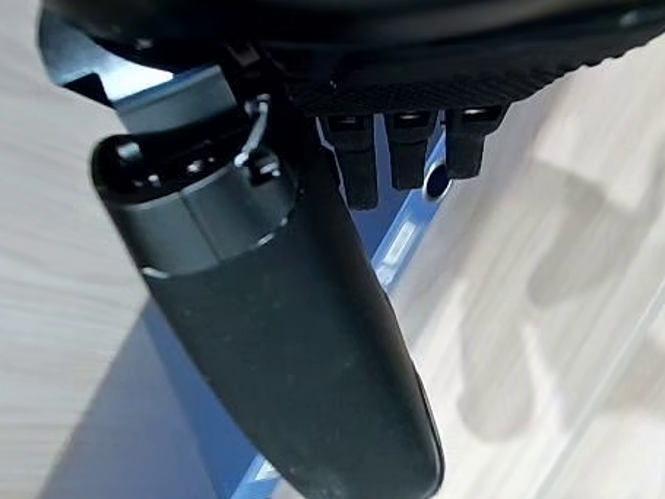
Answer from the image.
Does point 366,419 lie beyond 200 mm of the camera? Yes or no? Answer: No
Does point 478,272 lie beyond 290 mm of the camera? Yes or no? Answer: No
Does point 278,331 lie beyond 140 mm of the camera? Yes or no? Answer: No
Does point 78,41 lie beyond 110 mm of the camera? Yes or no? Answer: No
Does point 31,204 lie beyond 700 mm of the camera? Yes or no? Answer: No
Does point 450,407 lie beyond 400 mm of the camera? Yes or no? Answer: No
